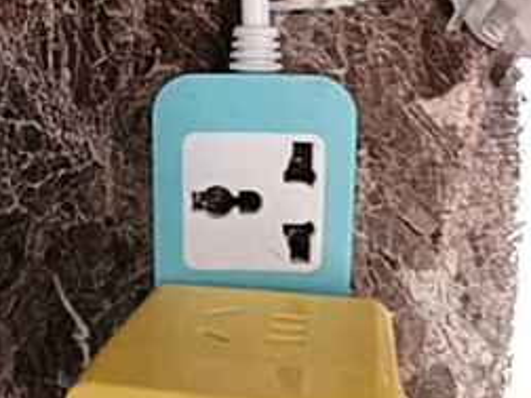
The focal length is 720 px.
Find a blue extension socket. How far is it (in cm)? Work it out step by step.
Location: (253, 150)
Edge pixels: (154, 184), (355, 184)
Apparent span = 355 - 154 = 201 px
True span: about 4.8 cm
Depth = focal length * true span / apparent span = 720 * 4.8 / 201 = 17.2 cm
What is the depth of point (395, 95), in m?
0.189
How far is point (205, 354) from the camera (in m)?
0.135
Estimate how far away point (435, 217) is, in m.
0.197
